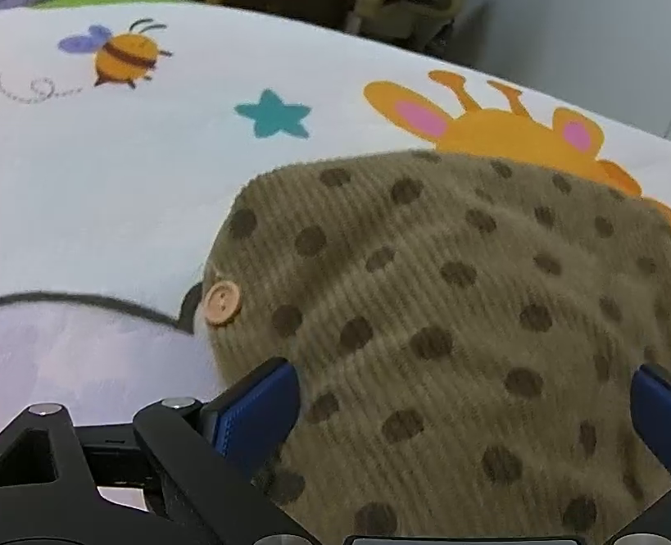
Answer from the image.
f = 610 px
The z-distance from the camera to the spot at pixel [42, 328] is 0.205 m.
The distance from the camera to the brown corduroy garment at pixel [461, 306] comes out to 0.153 m.
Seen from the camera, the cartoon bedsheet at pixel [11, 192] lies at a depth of 0.246 m.
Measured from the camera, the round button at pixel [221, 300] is 0.177 m away.
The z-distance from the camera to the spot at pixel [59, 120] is 0.290 m.
